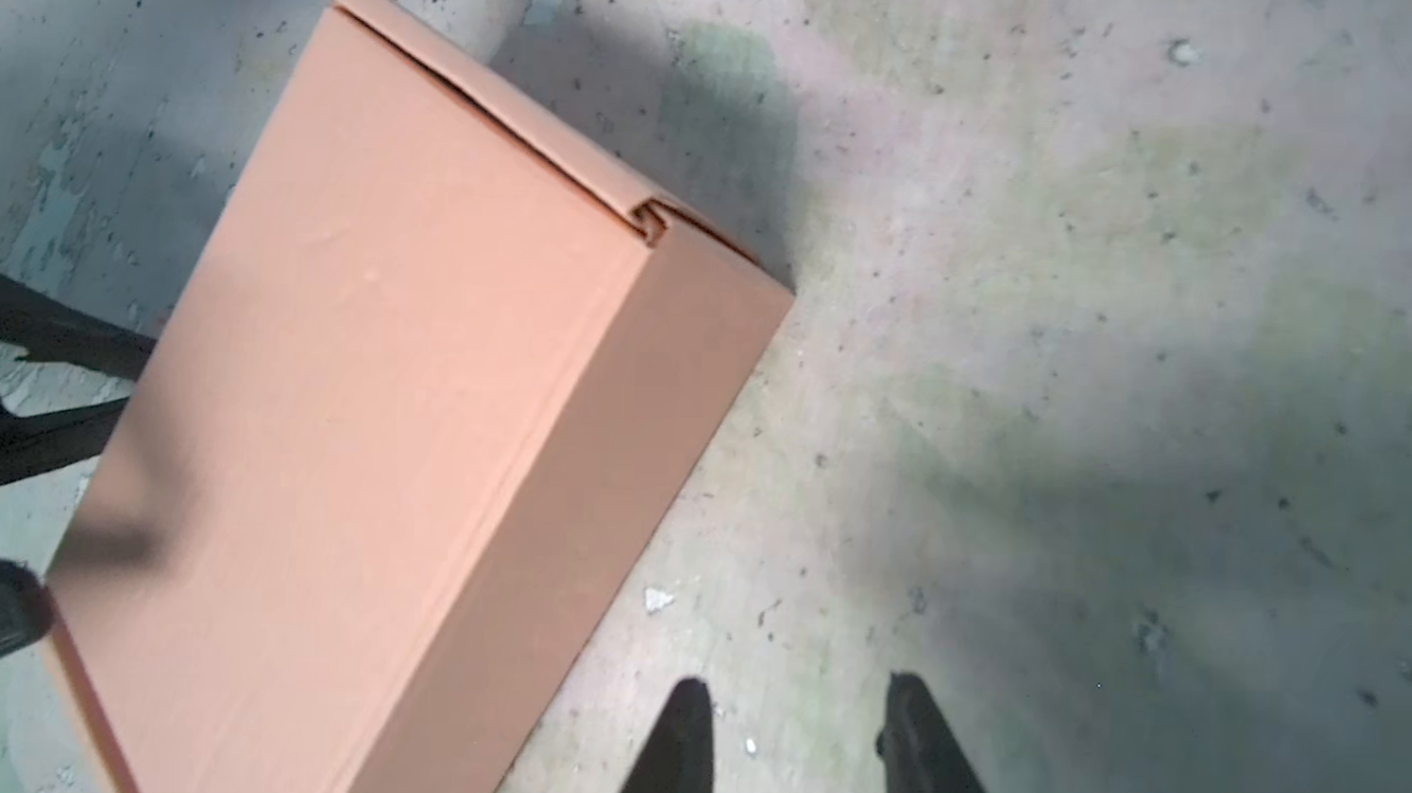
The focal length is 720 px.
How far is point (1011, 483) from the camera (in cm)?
12.3
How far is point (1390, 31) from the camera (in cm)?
11.1
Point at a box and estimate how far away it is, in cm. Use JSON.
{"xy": [463, 343], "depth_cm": 12.1}
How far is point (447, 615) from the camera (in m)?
0.115
